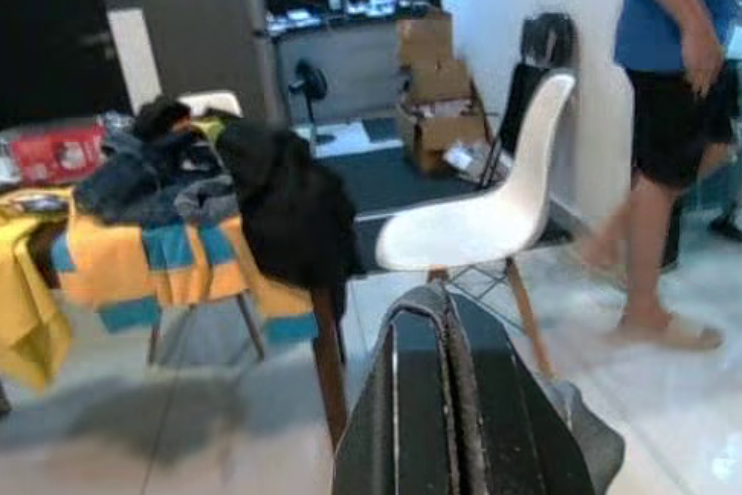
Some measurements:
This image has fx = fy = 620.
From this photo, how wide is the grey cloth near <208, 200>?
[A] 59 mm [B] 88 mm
B
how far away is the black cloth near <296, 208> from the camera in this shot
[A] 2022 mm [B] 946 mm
B
